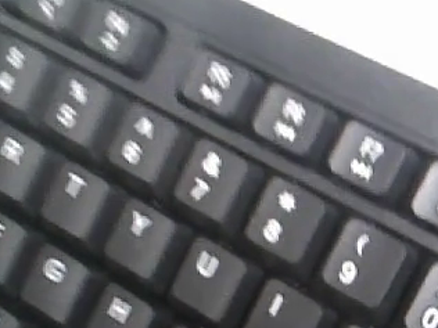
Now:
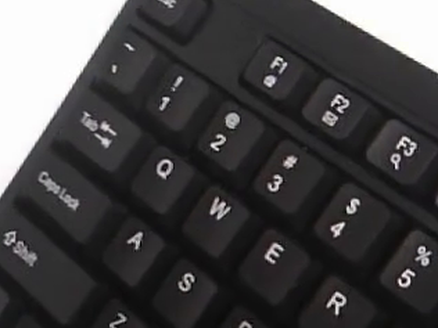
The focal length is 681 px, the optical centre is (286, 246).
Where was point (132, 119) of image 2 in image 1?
out of view
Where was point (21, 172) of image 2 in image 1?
out of view
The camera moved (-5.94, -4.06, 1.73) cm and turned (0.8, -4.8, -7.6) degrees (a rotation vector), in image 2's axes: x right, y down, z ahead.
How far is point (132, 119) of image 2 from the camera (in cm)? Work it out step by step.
Same point in image 1: out of view, so can't triangulate
Depth by eye ≈ 18.3 cm
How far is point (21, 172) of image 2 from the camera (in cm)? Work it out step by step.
Same point in image 1: out of view, so can't triangulate
Depth by eye ≈ 19.4 cm
